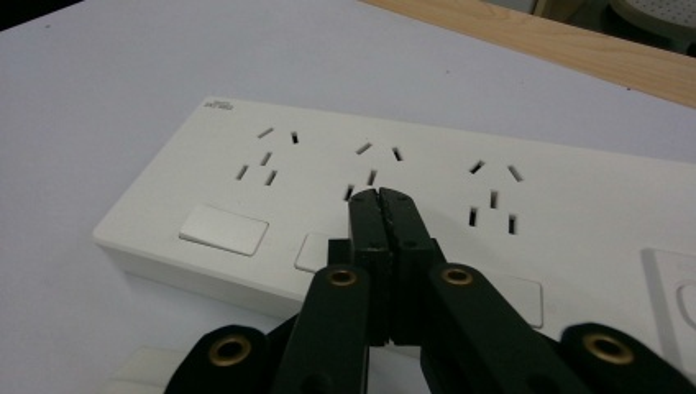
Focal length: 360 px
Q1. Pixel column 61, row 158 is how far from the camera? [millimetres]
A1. About 191 millimetres from the camera.

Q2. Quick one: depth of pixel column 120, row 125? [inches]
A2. It's about 8.1 inches away.

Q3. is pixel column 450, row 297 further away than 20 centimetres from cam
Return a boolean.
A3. False

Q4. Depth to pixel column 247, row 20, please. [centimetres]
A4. Roughly 27.7 centimetres.

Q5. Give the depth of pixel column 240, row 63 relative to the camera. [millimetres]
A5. Roughly 239 millimetres from the viewpoint.

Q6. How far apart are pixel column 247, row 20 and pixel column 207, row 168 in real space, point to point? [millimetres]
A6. 185 millimetres

